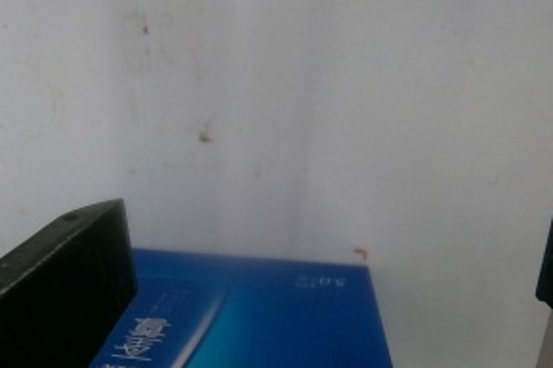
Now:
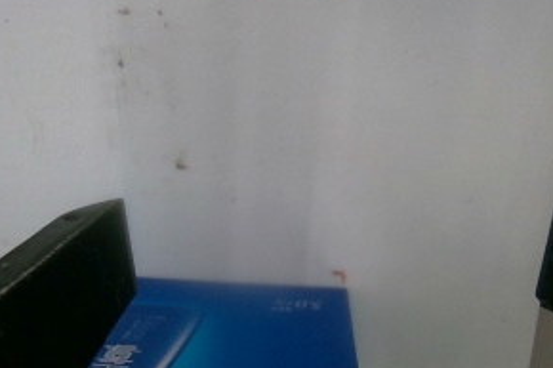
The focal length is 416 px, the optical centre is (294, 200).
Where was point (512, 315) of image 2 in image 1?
[529, 297]
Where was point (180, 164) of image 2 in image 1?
[204, 137]
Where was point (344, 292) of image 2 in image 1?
[365, 270]
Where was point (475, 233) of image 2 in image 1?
[499, 215]
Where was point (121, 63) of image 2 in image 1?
[145, 30]
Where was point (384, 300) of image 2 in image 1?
[404, 279]
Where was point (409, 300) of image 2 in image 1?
[428, 279]
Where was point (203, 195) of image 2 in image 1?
[226, 169]
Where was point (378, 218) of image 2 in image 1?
[403, 197]
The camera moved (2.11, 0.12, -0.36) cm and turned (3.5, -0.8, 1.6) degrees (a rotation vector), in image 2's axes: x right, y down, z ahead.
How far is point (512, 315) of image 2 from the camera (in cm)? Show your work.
Same point in image 1: (529, 297)
Lens distortion: small
Corrected for the turn = (529, 297) rotated by (-3.5, 0.8, -1.6) degrees = (544, 318)
Disparity in x = 544 - 512 = 32 px
Pixels from centre = 544 - 294 = 250 px
Depth = (focal length * move right - pixels from centre * move ahead) / disparity = (416 * 2.11 - 250 * (-0.36)) / 32 = (877.76 - (-90)) / 32 = 967.76 / 32 = 30.2 cm
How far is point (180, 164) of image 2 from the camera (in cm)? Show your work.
Same point in image 1: (204, 137)
Lens distortion: small
Corrected for the turn = (204, 137) rotated by (-3.5, 0.8, -1.6) degrees = (209, 165)
Disparity in x = 209 - 180 = 29 px
Pixels from centre = 209 - 294 = -85 px
Depth = (focal length * move right - pixels from centre * move ahead) / disparity = (416 * 2.11 - (-85) * (-0.36)) / 29 = (877.76 - 30.6) / 29 = 847.16 / 29 = 29.2 cm
